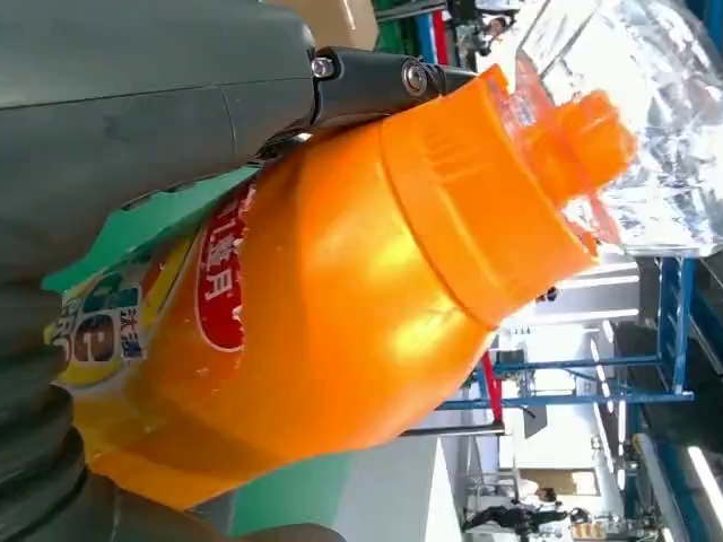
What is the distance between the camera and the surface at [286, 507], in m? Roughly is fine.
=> The depth is 0.68 m.
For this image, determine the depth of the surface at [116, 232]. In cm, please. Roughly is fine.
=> Depth: 46 cm.
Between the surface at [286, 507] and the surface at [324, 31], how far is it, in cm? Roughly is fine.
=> Close to 73 cm.
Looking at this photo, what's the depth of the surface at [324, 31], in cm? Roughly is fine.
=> Roughly 79 cm from the viewpoint.
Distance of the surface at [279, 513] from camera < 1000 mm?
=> yes
